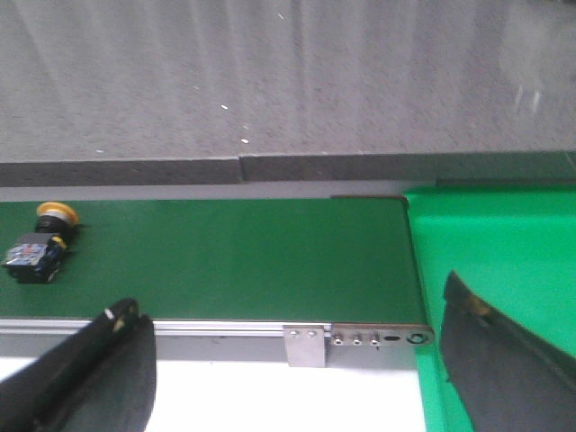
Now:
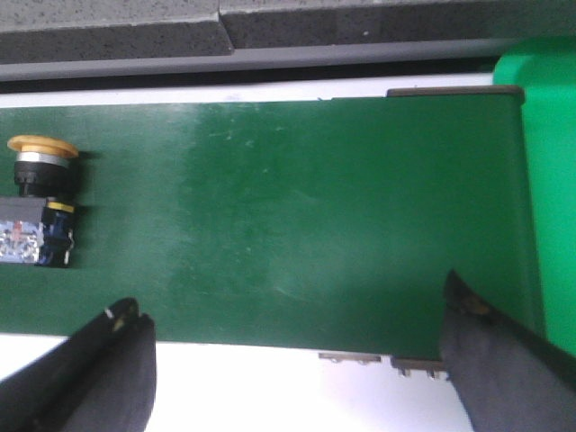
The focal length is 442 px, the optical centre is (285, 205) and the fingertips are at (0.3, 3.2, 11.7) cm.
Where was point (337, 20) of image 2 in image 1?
[303, 163]
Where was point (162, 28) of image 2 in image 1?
[204, 162]
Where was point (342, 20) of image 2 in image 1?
[306, 163]
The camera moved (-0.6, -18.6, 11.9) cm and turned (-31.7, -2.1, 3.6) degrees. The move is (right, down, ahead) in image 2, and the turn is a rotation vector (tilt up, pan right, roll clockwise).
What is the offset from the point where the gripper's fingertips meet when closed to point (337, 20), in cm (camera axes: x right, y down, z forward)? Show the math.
Match in image 1: (303, 163)
Lens distortion: small
With the camera's turn undone = (303, 163) rotated by (31.7, 2.1, -3.6) degrees = (314, -132)
Parallax in y = -132 − 20 = -152 px
Pixels from centre = -132 − 205 = -337 px
Depth = (focal length × move down − pixels from centre × move ahead) ÷ parallax = (442 × (-18.6) − (-337) × 11.9) ÷ (-152) = (-8221.2 − (-4010.3)) ÷ (-152) = -4210.9 ÷ (-152) = 27.7 cm
Right of the camera = (x − centre x) × depth ÷ focal length = (337 − 285) × 27.7 ÷ 442 = 3.3 cm
Down from the camera = (y − centre y) × depth ÷ focal length = (20 − 205) × 27.7 ÷ 442 = -11.6 cm
From the fingertips = (right, down, depth) − fingertips = (3.3, -11.6, 27.7) − (0.3, 3.2, 11.7) = (3.0, -14.8, 16.0) cm
If I closed now, would that point be between the fingertips? no
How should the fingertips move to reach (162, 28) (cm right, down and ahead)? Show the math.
Match in image 1: (204, 162)
Lens distortion: small
With the camera's turn undone = (204, 162) rotated by (31.7, 2.1, -3.6) degrees = (191, -123)
Parallax in y = -123 − 28 = -151 px
Pixels from centre = -123 − 205 = -328 px
Depth = (focal length × move down − pixels from centre × move ahead) ÷ parallax = (442 × (-18.6) − (-328) × 11.9) ÷ (-151) = (-8221.2 − (-3903.2)) ÷ (-151) = -4318 ÷ (-151) = 28.6 cm
Right of the camera = (x − centre x) × depth ÷ focal length = (162 − 285) × 28.6 ÷ 442 = -8.0 cm
Down from the camera = (y − centre y) × depth ÷ focal length = (28 − 205) × 28.6 ÷ 442 = -11.5 cm
From the fingertips = (right, down, depth) − fingertips = (-8.0, -11.5, 28.6) − (0.3, 3.2, 11.7) = (-8.3, -14.7, 16.9) cm
If I closed now, would that point be between the fingertips? no
